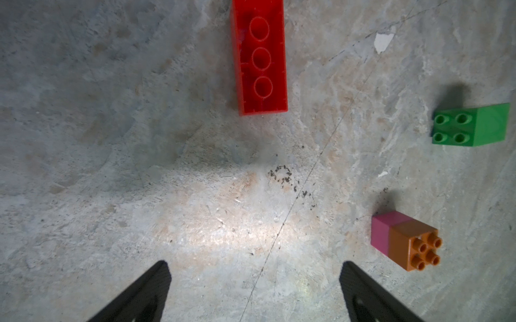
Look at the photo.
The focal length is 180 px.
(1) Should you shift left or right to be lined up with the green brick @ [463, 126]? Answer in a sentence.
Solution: With respect to the fingers, the green brick @ [463, 126] is located on the right.
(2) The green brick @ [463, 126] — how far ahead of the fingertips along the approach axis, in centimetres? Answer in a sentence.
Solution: Ignoring sideways offset, the green brick @ [463, 126] is ahead of the fingertips along the approach axis by 9.8 centimetres.
